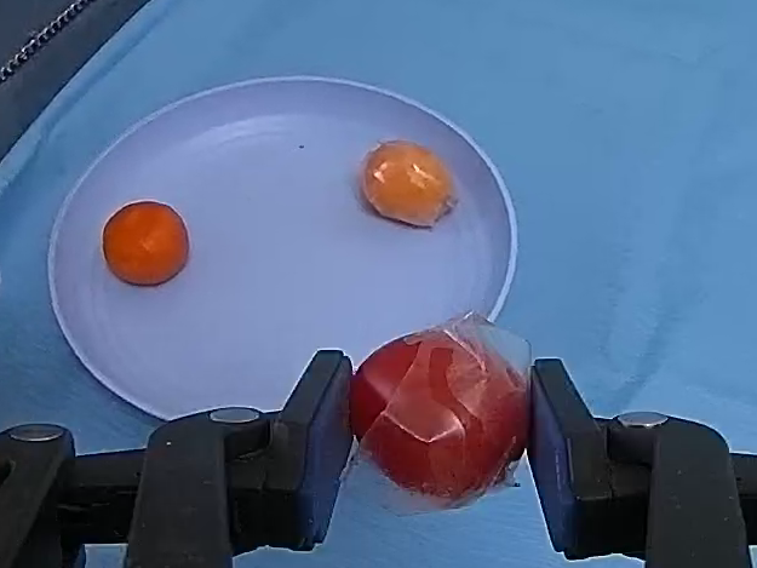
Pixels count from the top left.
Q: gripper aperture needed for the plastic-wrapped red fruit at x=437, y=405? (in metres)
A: About 0.025 metres across.
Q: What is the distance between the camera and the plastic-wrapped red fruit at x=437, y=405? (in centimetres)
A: That's 12.6 centimetres.
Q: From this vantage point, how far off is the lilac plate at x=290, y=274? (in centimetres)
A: It's roughly 38.5 centimetres from the lens.
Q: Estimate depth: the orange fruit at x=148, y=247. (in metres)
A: It's roughly 0.365 metres from the lens.
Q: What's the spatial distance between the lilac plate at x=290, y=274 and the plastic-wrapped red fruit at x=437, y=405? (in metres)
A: Close to 0.267 metres.
